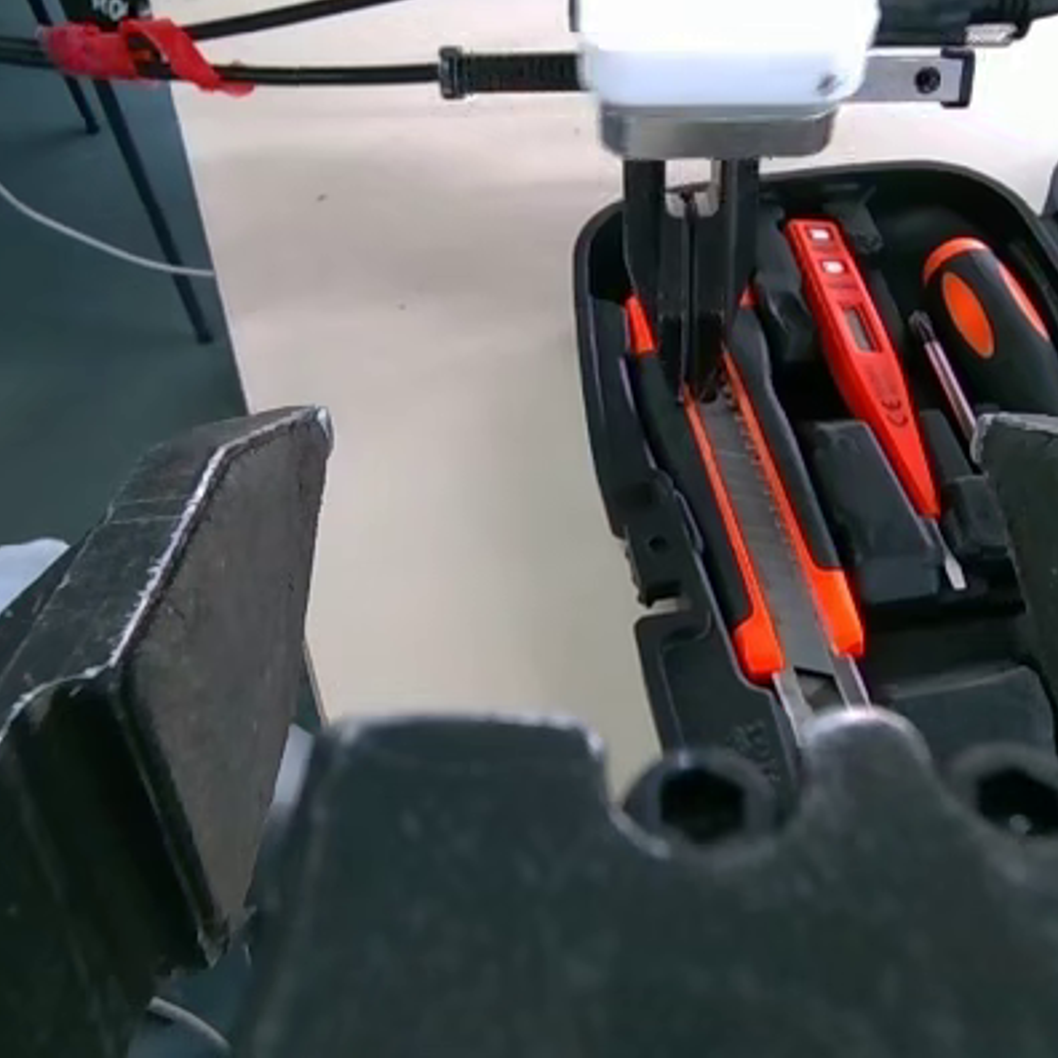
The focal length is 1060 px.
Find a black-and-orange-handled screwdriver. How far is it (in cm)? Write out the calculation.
Pixel: (987, 321)
Endpoints: (954, 358), (1040, 315)
Size in the image = √((1040 − 954)² + (358 − 315)²) = 96 px
True size ≈ 2.4 cm
Depth = focal length × true size / size in the image = 1060 × 2.4 / 96 = 26.5 cm
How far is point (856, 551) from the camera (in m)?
0.242
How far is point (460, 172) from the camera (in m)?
0.354
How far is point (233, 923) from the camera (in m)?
0.067
